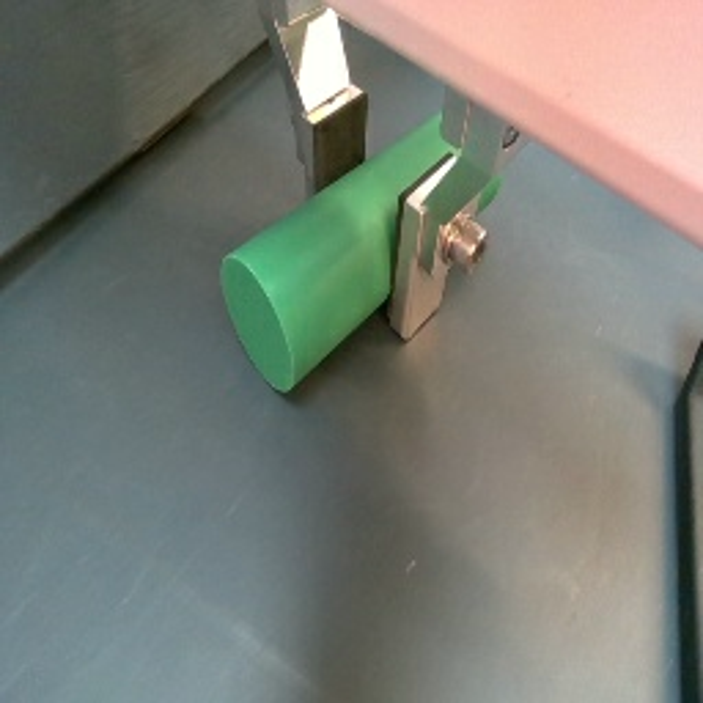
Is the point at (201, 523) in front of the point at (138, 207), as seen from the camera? Yes.
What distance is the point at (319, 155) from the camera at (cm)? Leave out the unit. 13.0
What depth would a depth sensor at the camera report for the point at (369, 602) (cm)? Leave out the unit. 10.0
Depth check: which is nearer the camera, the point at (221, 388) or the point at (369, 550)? point at (369, 550)
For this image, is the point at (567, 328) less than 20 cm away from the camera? Yes.
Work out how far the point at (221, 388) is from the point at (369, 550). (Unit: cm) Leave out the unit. 5.5
